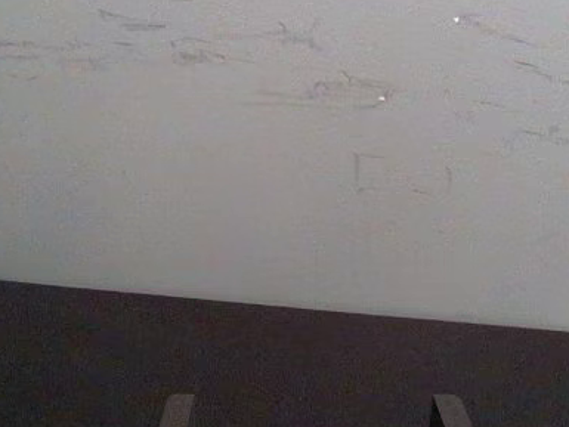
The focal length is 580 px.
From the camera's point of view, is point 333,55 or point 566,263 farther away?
point 566,263
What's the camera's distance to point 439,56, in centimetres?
35.6 cm
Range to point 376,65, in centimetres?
35.8 cm
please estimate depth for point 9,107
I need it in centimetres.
36.7 cm
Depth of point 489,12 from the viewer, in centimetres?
34.6 cm
